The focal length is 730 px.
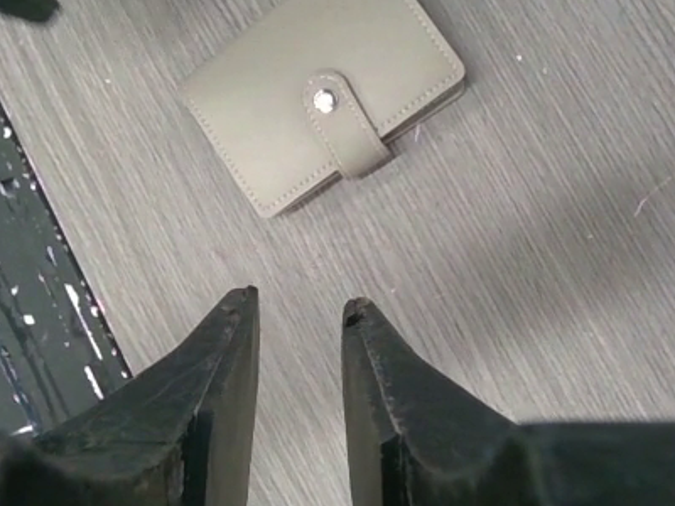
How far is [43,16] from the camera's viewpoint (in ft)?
0.838

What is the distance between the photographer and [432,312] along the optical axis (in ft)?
1.043

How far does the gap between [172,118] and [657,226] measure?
8.51 inches

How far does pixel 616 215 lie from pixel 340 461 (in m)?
0.160

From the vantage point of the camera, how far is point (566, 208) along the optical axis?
0.990ft

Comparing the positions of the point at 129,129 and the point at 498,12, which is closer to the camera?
the point at 498,12

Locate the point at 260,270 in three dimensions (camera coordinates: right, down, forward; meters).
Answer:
(-0.035, 0.008, 0.335)

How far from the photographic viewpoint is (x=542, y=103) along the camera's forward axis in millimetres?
300

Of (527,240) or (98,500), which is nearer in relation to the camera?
(98,500)

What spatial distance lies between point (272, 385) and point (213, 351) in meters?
0.232

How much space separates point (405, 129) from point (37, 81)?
18.7cm

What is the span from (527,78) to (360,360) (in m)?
0.221

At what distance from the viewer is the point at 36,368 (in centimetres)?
36.6

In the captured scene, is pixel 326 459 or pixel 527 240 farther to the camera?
pixel 326 459

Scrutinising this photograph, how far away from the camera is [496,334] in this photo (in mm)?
312

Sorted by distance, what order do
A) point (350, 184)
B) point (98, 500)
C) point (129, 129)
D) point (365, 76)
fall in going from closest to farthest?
point (98, 500) → point (365, 76) → point (350, 184) → point (129, 129)

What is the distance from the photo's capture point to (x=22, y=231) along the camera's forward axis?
14.26 inches

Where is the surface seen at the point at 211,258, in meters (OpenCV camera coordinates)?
(-0.059, 0.003, 0.340)

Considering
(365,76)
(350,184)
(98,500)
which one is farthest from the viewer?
(350,184)

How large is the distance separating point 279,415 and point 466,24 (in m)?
0.192

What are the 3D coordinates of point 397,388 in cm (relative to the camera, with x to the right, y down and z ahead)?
(0.8, 1.8, 9.6)

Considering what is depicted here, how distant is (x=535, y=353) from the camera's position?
30.9cm

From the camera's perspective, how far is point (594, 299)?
30.2cm
